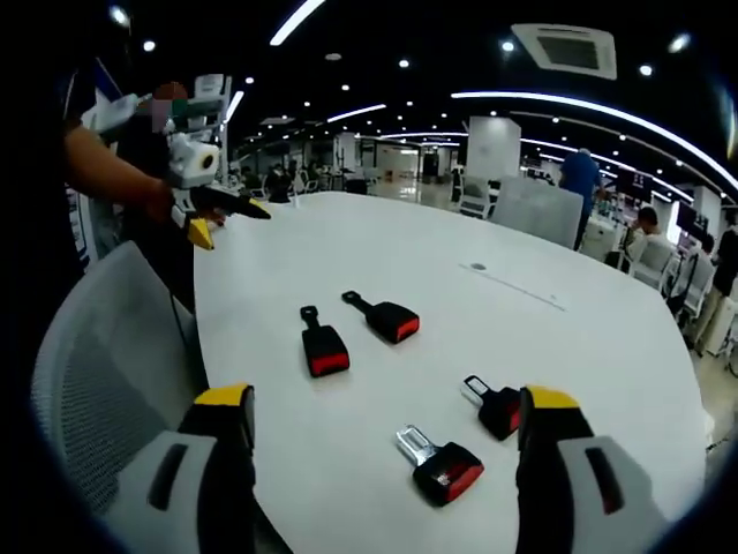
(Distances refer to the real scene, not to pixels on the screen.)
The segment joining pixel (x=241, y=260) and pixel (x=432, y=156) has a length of 6.10 m.
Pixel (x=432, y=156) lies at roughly 5.49 m from the camera.
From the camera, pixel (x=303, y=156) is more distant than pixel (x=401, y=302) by 5.19 m.
